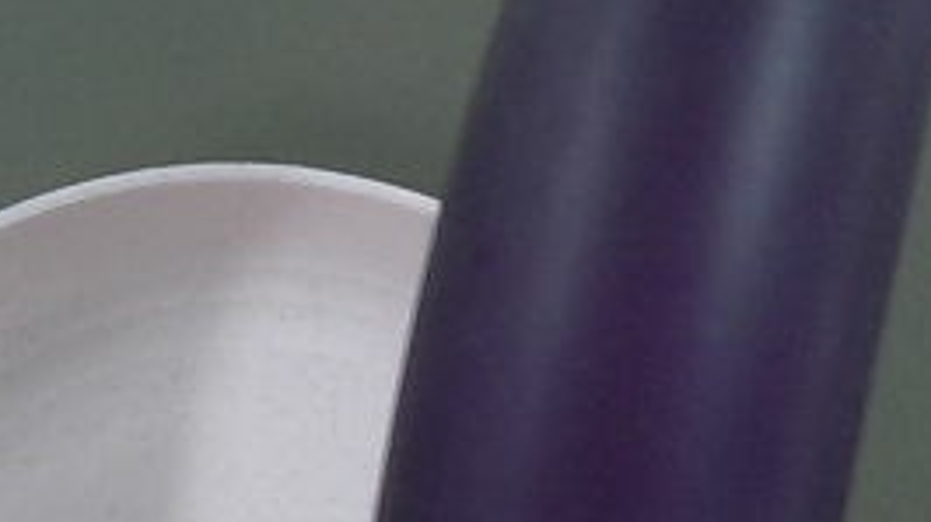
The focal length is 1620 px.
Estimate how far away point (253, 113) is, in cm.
31.1
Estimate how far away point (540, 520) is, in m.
0.09
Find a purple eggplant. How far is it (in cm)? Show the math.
Pixel: (684, 173)
Edge pixels: (408, 364), (852, 446)
Apparent span = √((852 − 408)² + (446 − 364)²) = 452 px
Actual span ≈ 2.6 cm
Depth = focal length × actual span ÷ apparent span = 1620 × 2.6 ÷ 452 = 9.3 cm
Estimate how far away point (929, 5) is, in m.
0.10
